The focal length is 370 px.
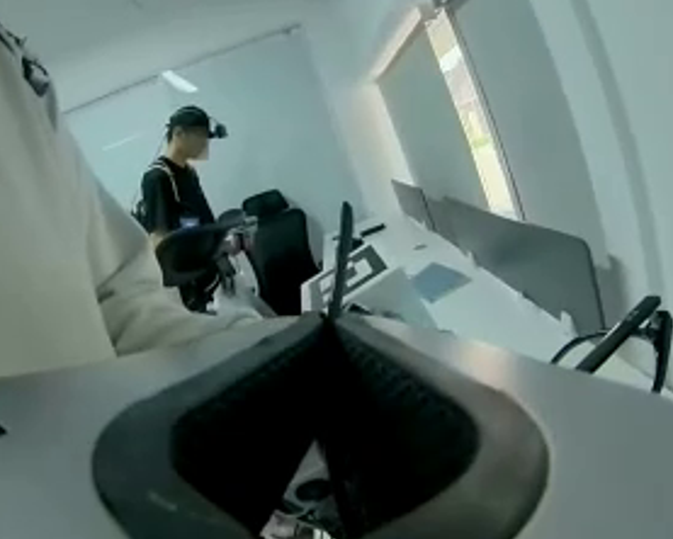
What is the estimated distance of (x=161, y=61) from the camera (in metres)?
2.27

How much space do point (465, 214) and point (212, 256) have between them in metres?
0.78

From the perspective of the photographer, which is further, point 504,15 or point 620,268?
point 504,15

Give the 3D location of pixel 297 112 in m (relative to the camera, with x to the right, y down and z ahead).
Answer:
(-0.282, -1.097, 2.430)

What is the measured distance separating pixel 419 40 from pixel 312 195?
143.2 cm

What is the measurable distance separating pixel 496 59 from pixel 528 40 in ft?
0.60

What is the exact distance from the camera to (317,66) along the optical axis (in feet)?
7.63

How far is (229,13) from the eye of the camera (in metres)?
2.19

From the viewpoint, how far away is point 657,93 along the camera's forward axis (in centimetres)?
38.1

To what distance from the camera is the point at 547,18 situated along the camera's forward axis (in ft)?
1.54

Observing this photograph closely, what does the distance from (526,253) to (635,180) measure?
0.35 meters

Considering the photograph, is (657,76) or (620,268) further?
(620,268)

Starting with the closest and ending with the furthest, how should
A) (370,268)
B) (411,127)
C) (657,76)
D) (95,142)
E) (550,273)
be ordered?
(370,268)
(657,76)
(550,273)
(411,127)
(95,142)

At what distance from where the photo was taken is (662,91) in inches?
14.61

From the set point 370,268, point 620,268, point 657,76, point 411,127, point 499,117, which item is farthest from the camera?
point 411,127

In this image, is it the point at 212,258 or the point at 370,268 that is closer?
the point at 370,268

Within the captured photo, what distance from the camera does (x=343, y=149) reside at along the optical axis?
8.229ft

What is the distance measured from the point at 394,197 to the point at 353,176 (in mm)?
337

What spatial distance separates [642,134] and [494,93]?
752 mm

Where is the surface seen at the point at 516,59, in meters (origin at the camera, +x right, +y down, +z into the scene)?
(0.546, -0.578, 0.887)

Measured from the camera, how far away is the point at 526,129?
1017 millimetres

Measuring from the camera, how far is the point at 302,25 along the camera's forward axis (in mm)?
2228

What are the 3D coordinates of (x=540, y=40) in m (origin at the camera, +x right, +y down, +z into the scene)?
(0.550, -0.554, 0.749)
